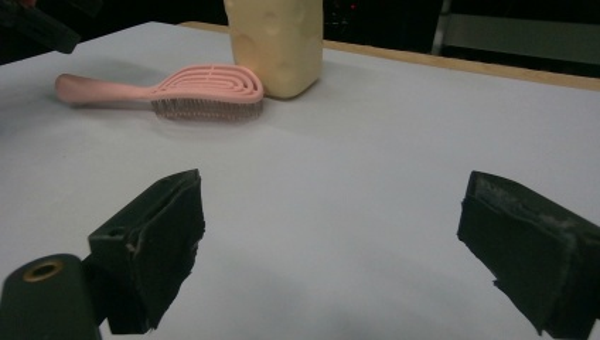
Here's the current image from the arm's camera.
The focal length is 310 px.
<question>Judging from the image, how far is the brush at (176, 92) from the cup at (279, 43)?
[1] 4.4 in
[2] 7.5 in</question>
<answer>1</answer>
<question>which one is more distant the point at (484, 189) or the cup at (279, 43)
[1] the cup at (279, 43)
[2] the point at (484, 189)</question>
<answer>1</answer>
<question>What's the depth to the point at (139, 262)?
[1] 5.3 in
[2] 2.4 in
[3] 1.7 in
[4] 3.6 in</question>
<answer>2</answer>
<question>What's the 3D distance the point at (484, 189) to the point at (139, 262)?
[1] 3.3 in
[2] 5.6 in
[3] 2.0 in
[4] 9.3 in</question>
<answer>1</answer>
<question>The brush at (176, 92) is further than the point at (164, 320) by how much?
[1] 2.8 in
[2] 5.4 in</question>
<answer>2</answer>
